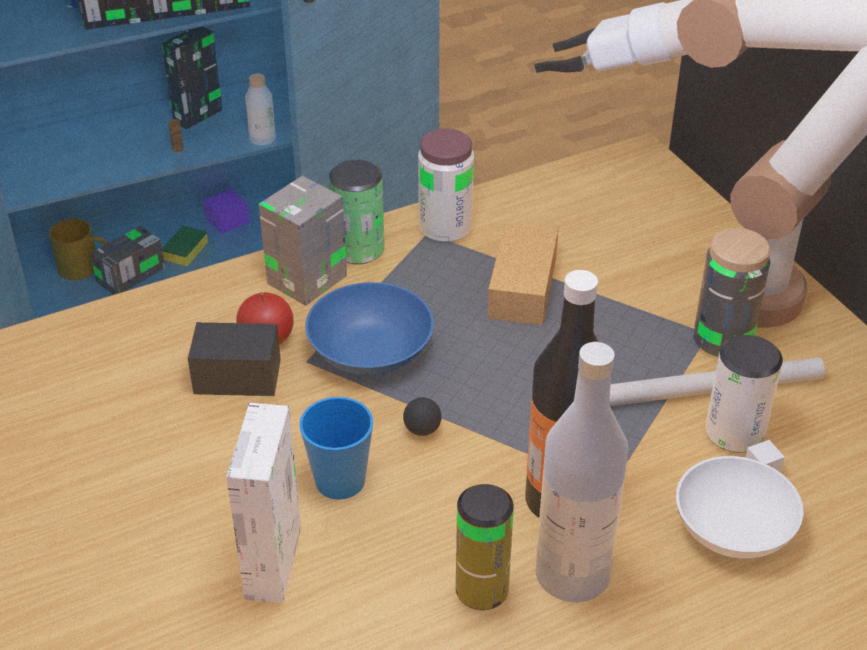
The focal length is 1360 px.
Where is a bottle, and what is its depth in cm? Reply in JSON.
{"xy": [582, 487], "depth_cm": 123.8}
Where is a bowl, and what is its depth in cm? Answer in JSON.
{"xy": [738, 506], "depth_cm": 143.8}
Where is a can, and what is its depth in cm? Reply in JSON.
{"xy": [743, 392], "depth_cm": 143.7}
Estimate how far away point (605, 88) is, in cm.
339.3
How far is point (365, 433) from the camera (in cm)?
144.1
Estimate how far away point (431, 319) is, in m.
1.598
